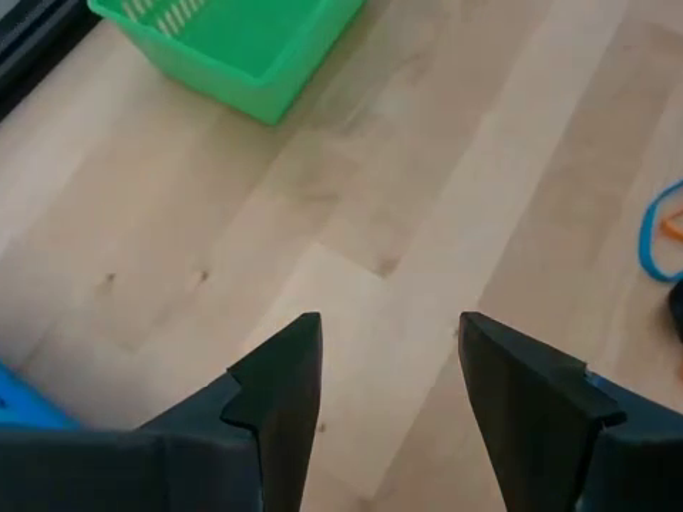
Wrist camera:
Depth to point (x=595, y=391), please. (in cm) about 6.7 centimetres
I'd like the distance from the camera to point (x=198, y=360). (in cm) about 23.9 centimetres
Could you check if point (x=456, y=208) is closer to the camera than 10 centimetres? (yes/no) no
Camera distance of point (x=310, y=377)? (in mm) about 89 millimetres
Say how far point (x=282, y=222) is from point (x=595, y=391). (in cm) about 21.2 centimetres
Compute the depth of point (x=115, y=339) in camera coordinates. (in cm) about 24.3 centimetres
